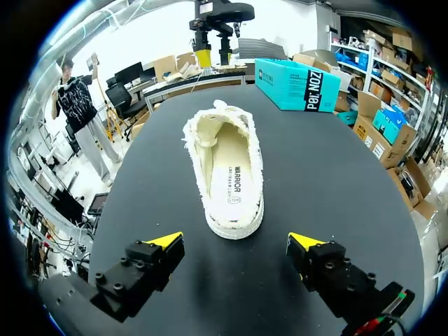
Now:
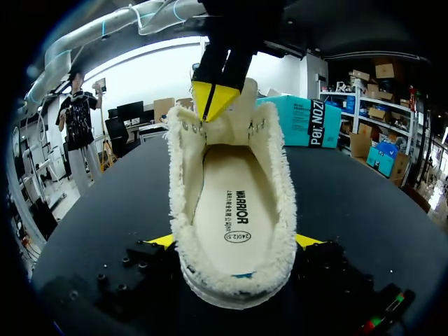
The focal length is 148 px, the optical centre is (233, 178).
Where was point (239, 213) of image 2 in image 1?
[235, 185]
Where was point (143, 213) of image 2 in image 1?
[173, 185]
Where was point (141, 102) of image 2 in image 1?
[139, 63]
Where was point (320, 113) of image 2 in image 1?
[318, 82]
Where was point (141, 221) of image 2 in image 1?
[173, 191]
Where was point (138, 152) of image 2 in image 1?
[152, 125]
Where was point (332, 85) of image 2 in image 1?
[344, 39]
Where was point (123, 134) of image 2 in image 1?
[126, 97]
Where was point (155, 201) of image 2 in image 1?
[179, 175]
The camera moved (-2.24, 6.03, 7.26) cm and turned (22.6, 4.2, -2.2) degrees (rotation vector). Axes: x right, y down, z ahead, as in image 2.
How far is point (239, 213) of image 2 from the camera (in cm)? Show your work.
Match in image 1: (235, 185)
Lens distortion: small
Corrected for the turn = (235, 185) rotated by (-22.6, -4.2, 2.2) degrees = (222, 248)
Parallax in y = 248 - 213 = 35 px
Pixels from centre = 248 - 178 = 70 px
Depth = (focal length * move down - pixels from centre * move ahead) / parallax = (148 * 6.03 - 70 * 7.26) / 35 = (892.44 - 508.2) / 35 = 384.24 / 35 = 11.0 cm
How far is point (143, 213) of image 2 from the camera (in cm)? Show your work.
Match in image 1: (173, 185)
Lens distortion: too large to triangulate
Estimated depth: about 14.3 cm
